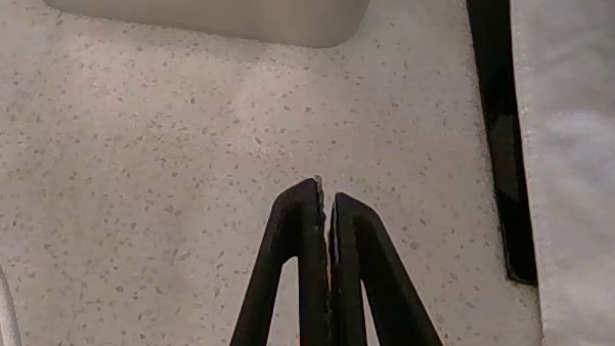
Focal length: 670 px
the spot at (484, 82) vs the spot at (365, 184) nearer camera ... the spot at (365, 184)
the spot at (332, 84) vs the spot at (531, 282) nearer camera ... the spot at (531, 282)
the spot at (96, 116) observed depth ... 14.4 inches
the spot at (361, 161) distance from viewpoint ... 14.7 inches
